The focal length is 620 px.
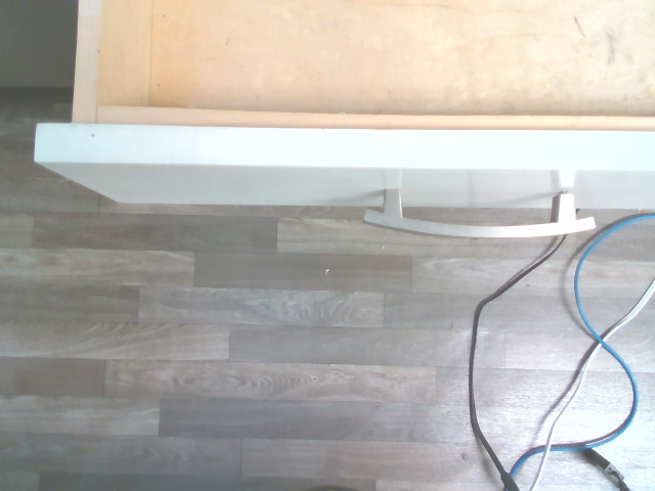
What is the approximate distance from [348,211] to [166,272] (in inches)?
13.77

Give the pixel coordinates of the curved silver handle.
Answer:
[479,231]

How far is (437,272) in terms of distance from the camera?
112.4 centimetres

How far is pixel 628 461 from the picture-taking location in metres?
1.089

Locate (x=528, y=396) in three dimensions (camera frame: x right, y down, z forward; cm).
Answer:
(35.1, 27.5, 110.1)

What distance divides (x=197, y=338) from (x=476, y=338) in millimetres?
501

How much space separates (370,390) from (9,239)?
0.709 meters

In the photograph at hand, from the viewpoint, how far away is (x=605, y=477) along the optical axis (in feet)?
3.554

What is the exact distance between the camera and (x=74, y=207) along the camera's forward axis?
44.94 inches

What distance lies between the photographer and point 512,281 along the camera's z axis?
112.0 cm

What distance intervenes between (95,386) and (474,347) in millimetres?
678

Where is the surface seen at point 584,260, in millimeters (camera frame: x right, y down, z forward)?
(460, 36, 1123)

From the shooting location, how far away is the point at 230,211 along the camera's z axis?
44.83 inches

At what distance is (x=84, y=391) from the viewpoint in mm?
1115

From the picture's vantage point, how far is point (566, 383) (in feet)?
3.616
